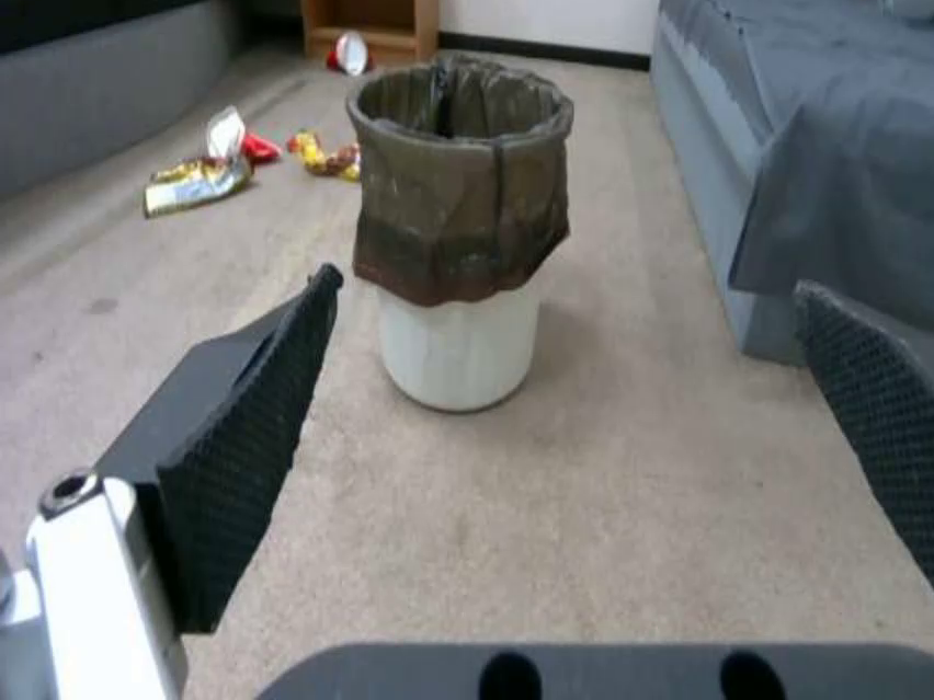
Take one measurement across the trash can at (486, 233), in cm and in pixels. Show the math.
Physical size: about 23.1 cm
Edge pixels: (356, 238), (567, 230)
Size in pixels = sqrt((567 - 356)^2 + (238 - 230)^2) = 211 px
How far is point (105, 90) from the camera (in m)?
1.026
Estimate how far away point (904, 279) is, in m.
0.619
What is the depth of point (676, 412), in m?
0.654
